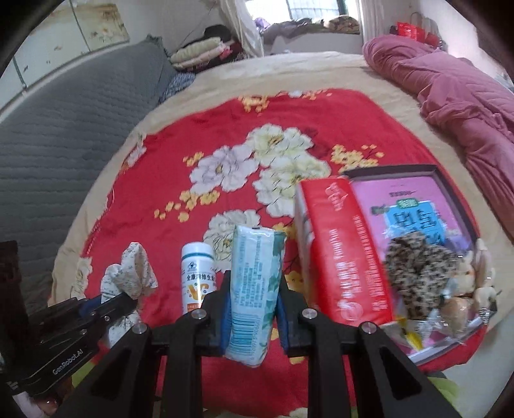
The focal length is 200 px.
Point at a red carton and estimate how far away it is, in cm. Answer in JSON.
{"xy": [341, 257], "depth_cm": 16.8}
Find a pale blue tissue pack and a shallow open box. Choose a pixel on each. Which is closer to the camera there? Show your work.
Pale blue tissue pack: at (254, 273), depth ≈ 9.2 cm
Shallow open box: at (391, 170), depth ≈ 28.1 cm
Depths: 9.2 < 28.1
Closer: pale blue tissue pack
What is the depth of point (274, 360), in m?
0.187
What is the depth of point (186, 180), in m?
0.421
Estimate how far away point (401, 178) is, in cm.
28.3
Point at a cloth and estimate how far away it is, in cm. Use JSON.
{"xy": [131, 270], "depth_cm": 13.1}
